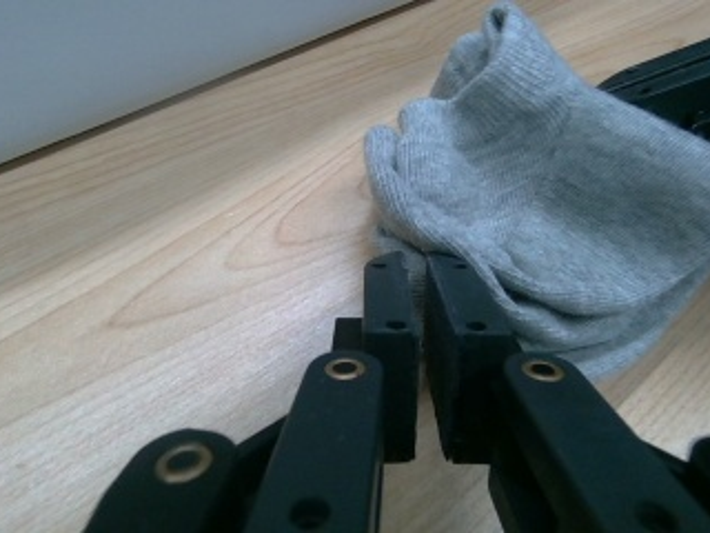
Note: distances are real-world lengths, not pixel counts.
(1) How far is the spot at pixel x=704, y=180 to the spot at pixel x=673, y=247?
Solution: 1.3 centimeters
(2) Please determine how far apart the spot at pixel x=473, y=491 and the spot at pixel x=356, y=254 are.
Solution: 6.5 centimeters
(3) Is the spot at pixel x=180, y=63 or is the spot at pixel x=47, y=467 the farther one from the camera?
Solution: The spot at pixel x=180, y=63
